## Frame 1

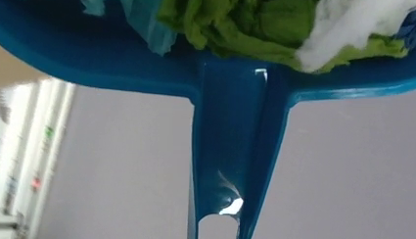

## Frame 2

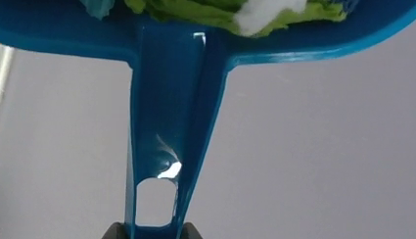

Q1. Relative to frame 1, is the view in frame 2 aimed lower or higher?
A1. lower

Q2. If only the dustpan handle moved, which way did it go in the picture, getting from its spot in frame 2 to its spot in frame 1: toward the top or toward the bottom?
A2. toward the bottom

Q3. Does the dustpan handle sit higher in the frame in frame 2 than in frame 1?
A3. yes

